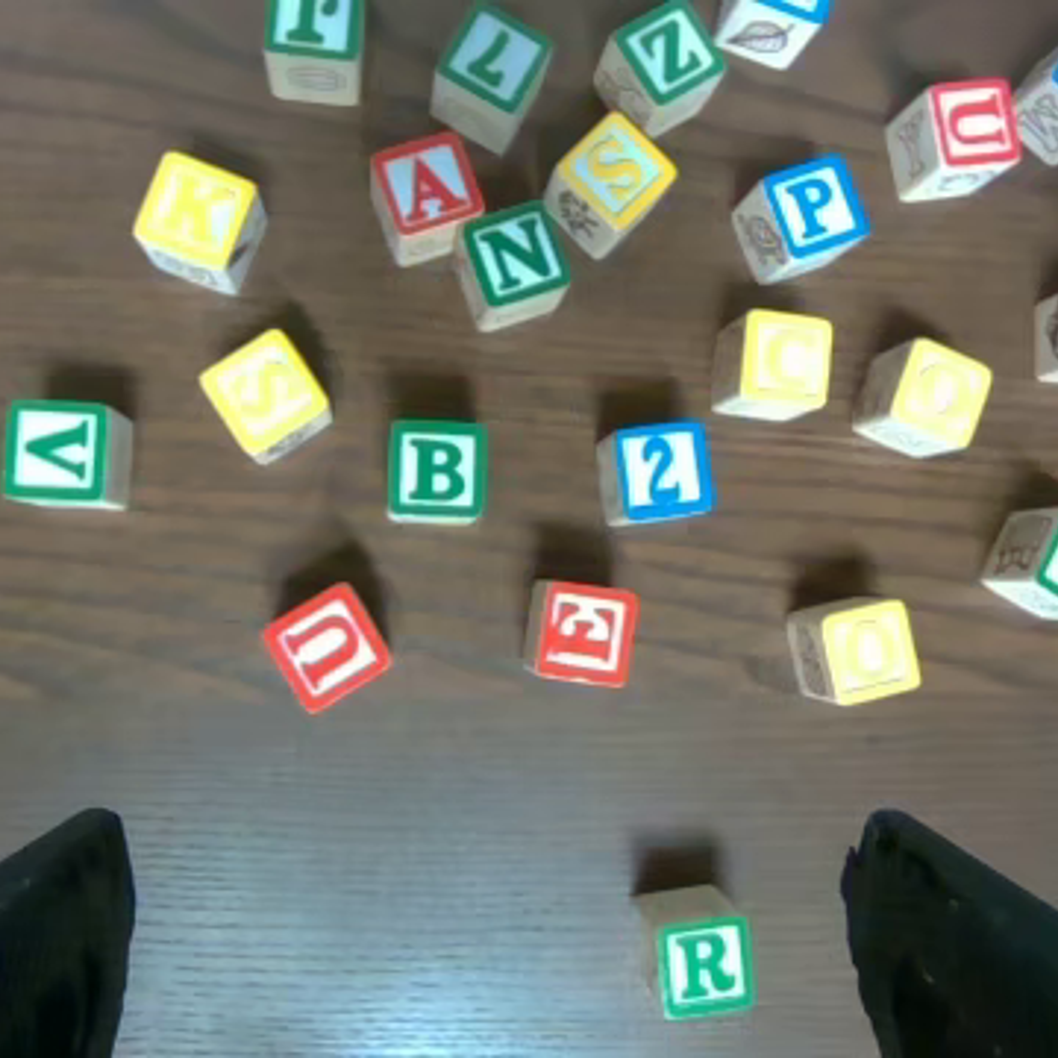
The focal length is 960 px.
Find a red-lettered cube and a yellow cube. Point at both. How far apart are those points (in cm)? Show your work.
Red-lettered cube: pixel (330, 648), depth ~ 29.4 cm
Yellow cube: pixel (263, 392), depth ~ 29.6 cm
Offset across the image ~ 8.2 cm
Depth offset = 29.6 - 29.4 = 0.2 cm
Distance = sqrt(offset across the image**2 + depth offset**2) = sqrt(8.2**2 + 0.2**2) = 8.2 cm
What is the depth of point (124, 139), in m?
0.33
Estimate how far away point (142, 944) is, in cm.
31.2
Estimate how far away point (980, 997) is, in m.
0.07
